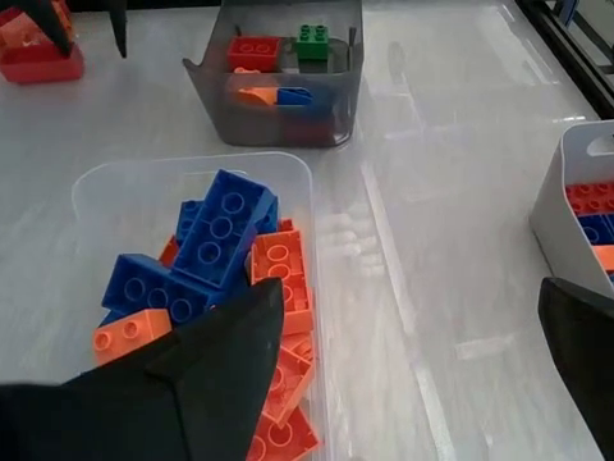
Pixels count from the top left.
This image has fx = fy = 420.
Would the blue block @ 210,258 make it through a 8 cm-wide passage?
yes
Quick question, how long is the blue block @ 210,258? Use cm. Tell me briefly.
Somewhere around 6.6 cm.
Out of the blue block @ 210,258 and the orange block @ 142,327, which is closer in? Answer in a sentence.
The closer one is the orange block.
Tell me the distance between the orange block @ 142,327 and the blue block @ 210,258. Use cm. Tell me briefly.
5.2 cm
